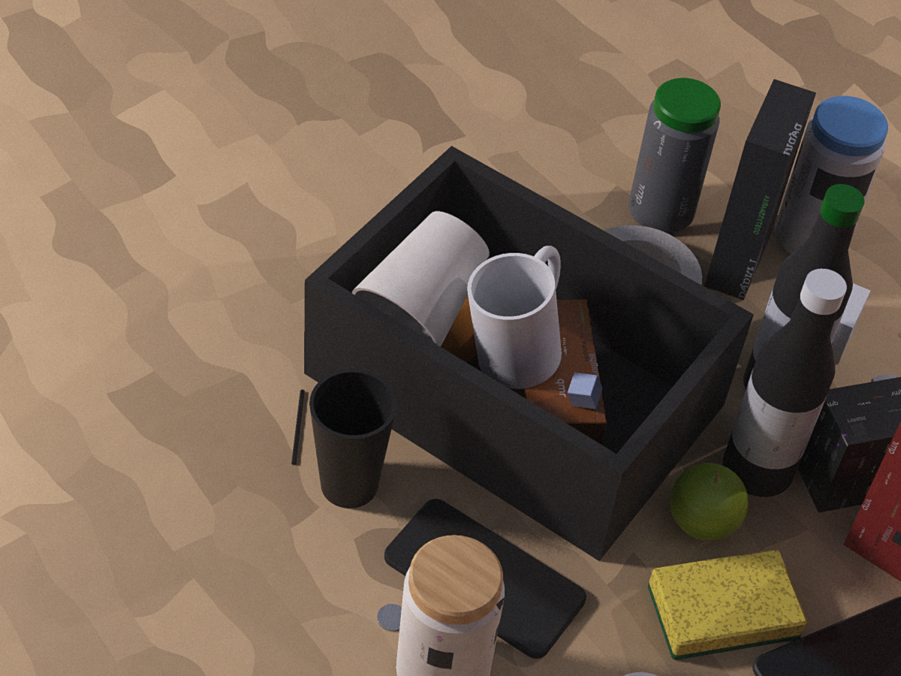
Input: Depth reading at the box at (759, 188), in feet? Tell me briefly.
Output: Somewhere near 4.6 feet.
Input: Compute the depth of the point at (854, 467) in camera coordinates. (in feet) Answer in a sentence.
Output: It's about 4.4 feet away.
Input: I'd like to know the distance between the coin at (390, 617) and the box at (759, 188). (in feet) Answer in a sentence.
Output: The distance is about 1.6 feet.
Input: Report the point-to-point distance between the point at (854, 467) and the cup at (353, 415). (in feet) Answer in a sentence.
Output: It comes to 1.3 feet.
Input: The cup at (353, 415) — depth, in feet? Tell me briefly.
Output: Close to 4.3 feet.
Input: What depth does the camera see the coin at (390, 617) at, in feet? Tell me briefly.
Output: 4.2 feet or so.
